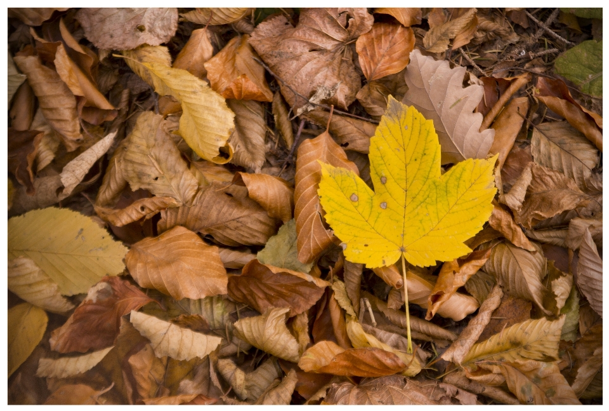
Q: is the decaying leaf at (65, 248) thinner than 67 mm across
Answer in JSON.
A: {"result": true}
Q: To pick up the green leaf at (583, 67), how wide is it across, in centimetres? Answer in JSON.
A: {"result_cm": 4.1}
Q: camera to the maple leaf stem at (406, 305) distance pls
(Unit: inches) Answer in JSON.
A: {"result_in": 13.8}
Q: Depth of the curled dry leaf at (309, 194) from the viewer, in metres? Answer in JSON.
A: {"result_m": 0.356}
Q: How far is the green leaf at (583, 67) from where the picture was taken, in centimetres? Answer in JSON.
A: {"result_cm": 38.6}
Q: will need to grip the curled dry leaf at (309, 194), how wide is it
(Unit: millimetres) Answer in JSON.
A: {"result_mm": 44}
